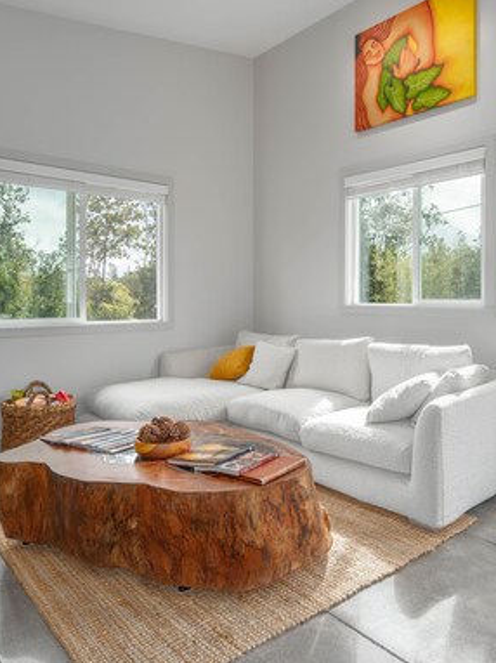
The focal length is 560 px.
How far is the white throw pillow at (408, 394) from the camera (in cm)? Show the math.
Edge pixels: (366, 420), (439, 380)
True size ≈ 42.3 cm
Apparent size = √((439 − 366)² + (420 − 380)²) = 83 px
Depth = focal length × true size ÷ apparent size = 560 × 42.3 ÷ 83 = 285.4 cm
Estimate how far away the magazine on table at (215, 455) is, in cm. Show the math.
Edge pixels: (169, 464), (251, 447)
True size ≈ 34.5 cm
Apparent size = √((251 − 169)² + (464 − 447)²) = 84 px
Depth = focal length × true size ÷ apparent size = 560 × 34.5 ÷ 84 = 230.0 cm
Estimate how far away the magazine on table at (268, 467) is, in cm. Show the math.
Edge pixels: (248, 482), (303, 455)
True size ≈ 23.5 cm
Apparent size = √((303 − 248)² + (482 − 455)²) = 61 px
Depth = focal length × true size ÷ apparent size = 560 × 23.5 ÷ 61 = 215.7 cm
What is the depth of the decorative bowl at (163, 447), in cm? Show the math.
Edge pixels: (134, 450), (190, 448)
True size ≈ 23.2 cm
Apparent size = √((190 − 134)² + (450 − 448)²) = 56 px
Depth = focal length × true size ÷ apparent size = 560 × 23.2 ÷ 56 = 232.0 cm
